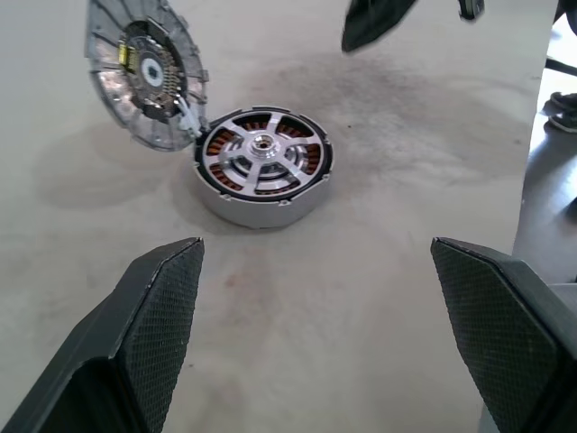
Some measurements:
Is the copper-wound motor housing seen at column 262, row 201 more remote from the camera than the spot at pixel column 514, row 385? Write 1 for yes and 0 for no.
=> 1
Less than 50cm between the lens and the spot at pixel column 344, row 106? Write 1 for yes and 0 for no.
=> 1
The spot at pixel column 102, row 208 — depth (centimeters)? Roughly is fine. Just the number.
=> 23
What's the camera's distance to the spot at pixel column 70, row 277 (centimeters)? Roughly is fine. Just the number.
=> 20
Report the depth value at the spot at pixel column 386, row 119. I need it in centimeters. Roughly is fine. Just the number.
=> 31
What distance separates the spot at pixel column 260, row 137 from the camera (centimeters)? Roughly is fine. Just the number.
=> 24
